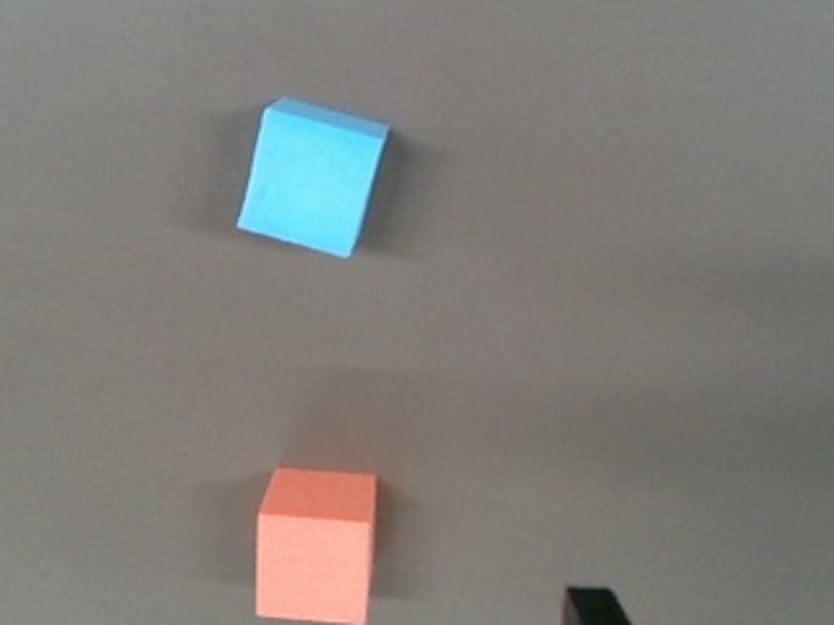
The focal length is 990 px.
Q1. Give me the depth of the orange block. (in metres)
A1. 0.541 metres

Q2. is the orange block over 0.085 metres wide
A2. nope

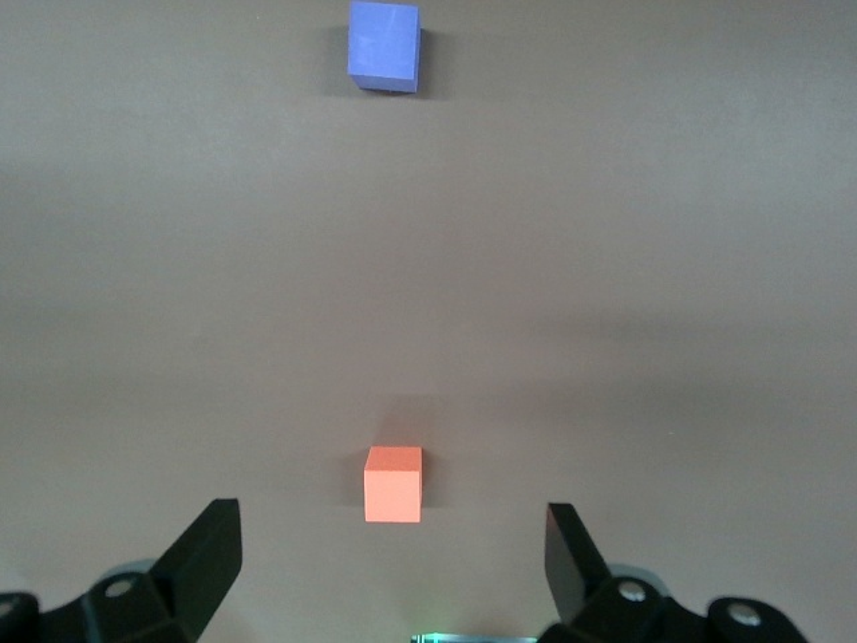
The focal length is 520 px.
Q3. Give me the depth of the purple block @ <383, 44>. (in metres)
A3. 0.455 metres

